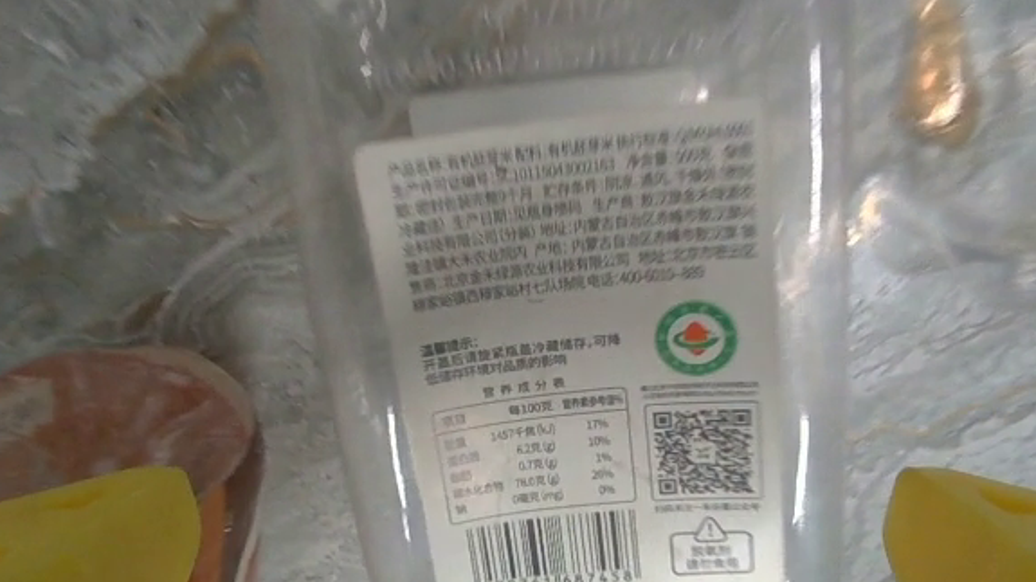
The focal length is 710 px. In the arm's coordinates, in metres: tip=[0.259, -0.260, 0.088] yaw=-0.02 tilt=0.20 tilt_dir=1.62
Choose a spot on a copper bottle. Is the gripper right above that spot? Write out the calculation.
Copper bottle: pixel (109, 431)
Going straight down, the gripper lands at: (541, 423)
Gap right in the image ≈ -0.083 m
Gap up in the image ≈ -0.011 m
Image right, in the arm's axes = (cos(yaw), sin(yaw)) = (cos(-0.02), sin(-0.02)) = (1.000, -0.020)
Image up, in the arm's axes = (-sin(yaw), cos(yaw)) = (0.020, 1.000)
Move = gap right × image right + gap up × image up = -0.083 × (1.000, -0.020) + (-0.011) × (0.020, 1.000) = (-0.083, -0.009) m
Target = tip + move = (0.259, -0.260) + (-0.083, -0.009) = (0.176, -0.269) m
Length of the move = √((-0.083)² + (-0.009)²) = 0.083 m
Lined up (within 0.02 m)? 0.083 ≥ 0.02, so no
